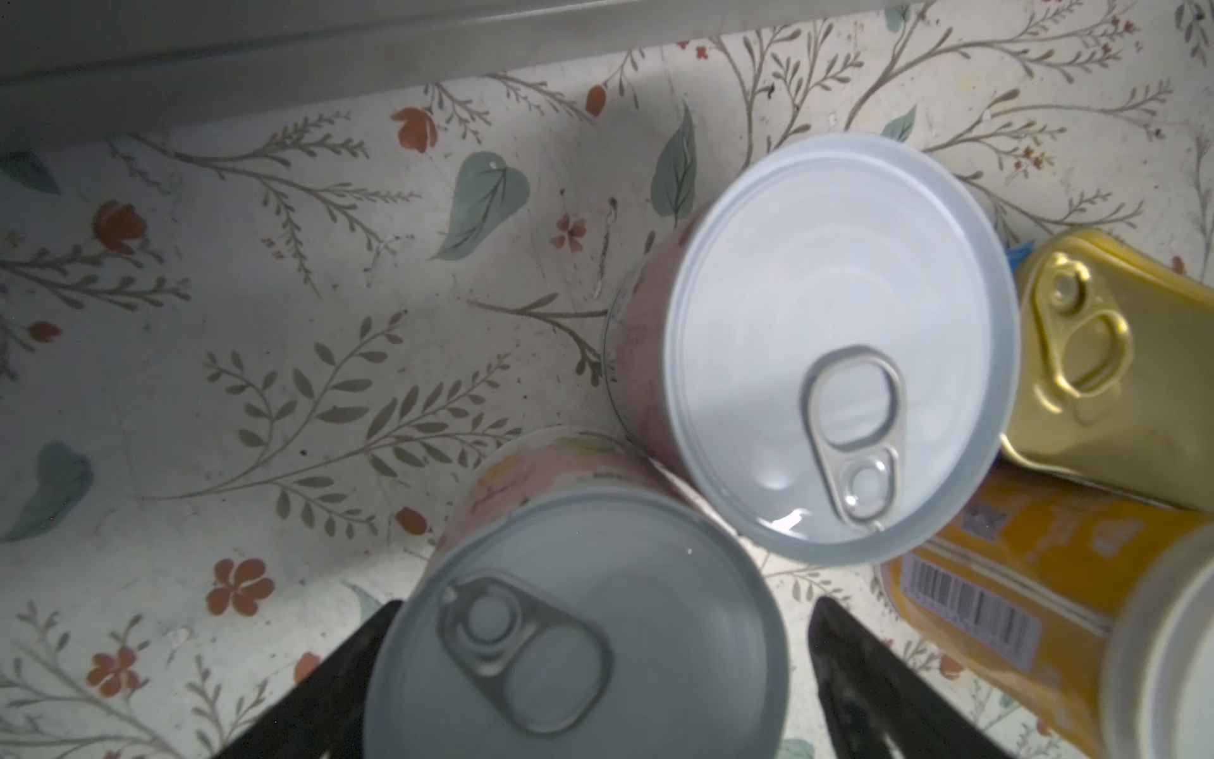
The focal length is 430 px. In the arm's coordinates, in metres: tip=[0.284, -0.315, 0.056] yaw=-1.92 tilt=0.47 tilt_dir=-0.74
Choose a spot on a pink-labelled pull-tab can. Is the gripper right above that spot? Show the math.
Pink-labelled pull-tab can: pixel (592, 663)
Spot straight below the gripper: (604, 626)
Gap right in the picture ≈ -0.006 m
Gap up in the picture ≈ 0.004 m
Picture right, in the arm's axes = (cos(yaw), sin(yaw)) = (cos(-1.92), sin(-1.92)) = (-0.342, -0.940)
Picture up, in the arm's axes = (-sin(yaw), cos(yaw)) = (0.940, -0.342)
Move = gap right × picture right + gap up × picture up = -0.006 × (-0.342, -0.940) + 0.004 × (0.940, -0.342) = (0.006, 0.004) m
New position = tip + move = (0.284, -0.315) + (0.006, 0.004) = (0.290, -0.311) m
Distance to move = √(0.006² + 0.004²) = 0.007 m
Lined up (within 0.02 m)? 0.007 < 0.02, so yes
